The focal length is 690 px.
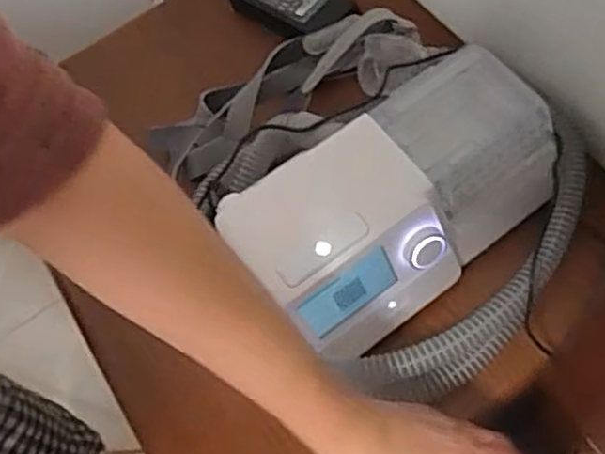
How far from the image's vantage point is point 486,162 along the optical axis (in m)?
0.50

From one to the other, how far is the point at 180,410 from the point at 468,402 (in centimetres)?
23.3

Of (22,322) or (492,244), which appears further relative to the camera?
(22,322)

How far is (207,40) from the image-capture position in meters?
0.74

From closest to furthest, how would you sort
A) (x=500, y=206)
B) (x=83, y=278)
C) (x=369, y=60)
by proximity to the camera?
(x=83, y=278), (x=500, y=206), (x=369, y=60)

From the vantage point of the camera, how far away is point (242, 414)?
57.5cm

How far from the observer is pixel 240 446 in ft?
1.85

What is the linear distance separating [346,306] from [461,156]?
0.454ft

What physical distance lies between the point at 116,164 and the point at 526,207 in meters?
0.35

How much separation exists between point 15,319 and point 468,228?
1.01 meters

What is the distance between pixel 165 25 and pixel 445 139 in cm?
38.3

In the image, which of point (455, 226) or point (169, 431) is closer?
point (455, 226)

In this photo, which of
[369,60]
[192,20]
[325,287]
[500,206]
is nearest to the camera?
[325,287]

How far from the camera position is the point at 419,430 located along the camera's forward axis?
431 millimetres

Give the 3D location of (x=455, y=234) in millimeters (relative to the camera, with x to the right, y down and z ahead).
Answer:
(119, 6, 526)

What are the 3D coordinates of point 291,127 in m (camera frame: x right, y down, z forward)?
(-0.008, -0.077, 0.539)

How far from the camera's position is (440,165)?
49.0cm

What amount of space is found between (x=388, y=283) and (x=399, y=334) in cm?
6.1

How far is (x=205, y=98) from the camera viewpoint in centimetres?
67.6

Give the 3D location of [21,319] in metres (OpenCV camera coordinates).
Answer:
(-0.490, 0.161, 1.304)

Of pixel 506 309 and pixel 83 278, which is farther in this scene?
pixel 506 309

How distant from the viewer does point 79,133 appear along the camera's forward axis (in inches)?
12.48

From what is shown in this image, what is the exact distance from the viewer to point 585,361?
40.7 centimetres
